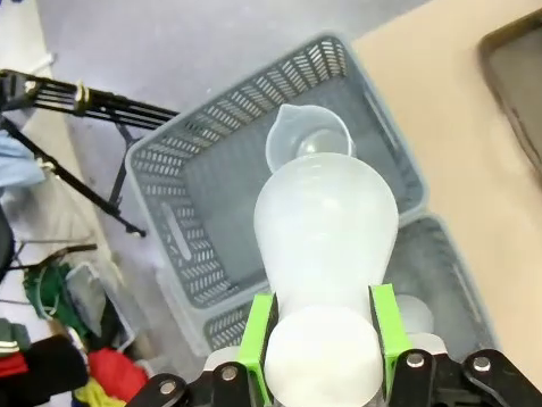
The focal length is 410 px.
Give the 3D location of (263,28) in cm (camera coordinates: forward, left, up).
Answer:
(154.5, 3.6, 69.4)

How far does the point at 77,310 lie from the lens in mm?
1542

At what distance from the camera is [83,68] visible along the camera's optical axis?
5.919 ft

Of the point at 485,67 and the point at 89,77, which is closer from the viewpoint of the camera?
the point at 485,67

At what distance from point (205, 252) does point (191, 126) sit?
0.17 m

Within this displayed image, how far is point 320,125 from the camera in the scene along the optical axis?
0.46 metres

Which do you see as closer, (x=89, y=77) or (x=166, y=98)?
(x=166, y=98)

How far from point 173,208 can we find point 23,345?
85.7 centimetres

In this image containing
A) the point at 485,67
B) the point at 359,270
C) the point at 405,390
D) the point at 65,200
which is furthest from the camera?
the point at 65,200

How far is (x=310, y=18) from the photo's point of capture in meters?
1.49

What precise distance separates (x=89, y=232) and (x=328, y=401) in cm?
180.8

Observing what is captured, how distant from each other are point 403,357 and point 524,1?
0.60 metres

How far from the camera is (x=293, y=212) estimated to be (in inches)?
7.16

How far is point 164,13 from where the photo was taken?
1.68 metres

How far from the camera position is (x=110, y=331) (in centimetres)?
152.1

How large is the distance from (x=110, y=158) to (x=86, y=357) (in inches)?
33.67

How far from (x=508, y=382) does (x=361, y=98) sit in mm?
488

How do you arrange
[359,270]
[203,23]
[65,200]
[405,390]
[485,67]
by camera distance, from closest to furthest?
1. [405,390]
2. [359,270]
3. [485,67]
4. [203,23]
5. [65,200]

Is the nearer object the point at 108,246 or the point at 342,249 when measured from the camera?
the point at 342,249

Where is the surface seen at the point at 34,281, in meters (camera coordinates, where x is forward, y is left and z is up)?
(1.587, 1.039, -0.340)

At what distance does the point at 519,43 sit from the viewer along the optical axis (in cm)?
47.5

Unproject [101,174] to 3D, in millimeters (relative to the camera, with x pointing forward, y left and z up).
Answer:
(1726, 751, 127)

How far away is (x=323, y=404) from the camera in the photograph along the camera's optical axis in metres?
0.12
